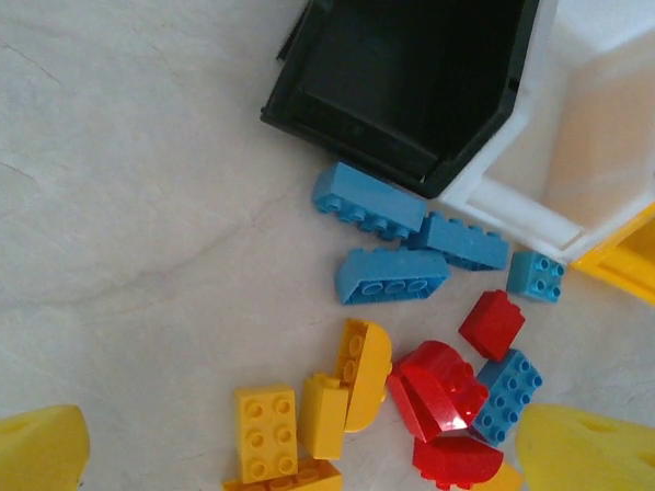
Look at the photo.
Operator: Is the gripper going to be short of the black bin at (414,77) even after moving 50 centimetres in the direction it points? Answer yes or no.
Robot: No
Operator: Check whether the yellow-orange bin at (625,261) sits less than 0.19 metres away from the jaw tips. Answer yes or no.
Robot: No
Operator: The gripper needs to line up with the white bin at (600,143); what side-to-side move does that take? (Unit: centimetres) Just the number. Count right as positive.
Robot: 22
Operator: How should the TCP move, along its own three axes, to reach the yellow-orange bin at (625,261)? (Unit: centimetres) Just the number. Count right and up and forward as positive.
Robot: [24, -6, 21]
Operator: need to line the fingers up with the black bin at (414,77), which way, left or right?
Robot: right
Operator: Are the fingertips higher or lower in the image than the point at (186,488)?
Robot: Higher
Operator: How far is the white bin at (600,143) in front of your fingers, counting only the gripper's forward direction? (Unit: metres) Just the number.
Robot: 0.25
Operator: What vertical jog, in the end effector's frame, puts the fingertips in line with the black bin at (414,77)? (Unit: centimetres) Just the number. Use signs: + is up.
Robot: 6
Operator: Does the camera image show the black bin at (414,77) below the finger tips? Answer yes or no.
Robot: No
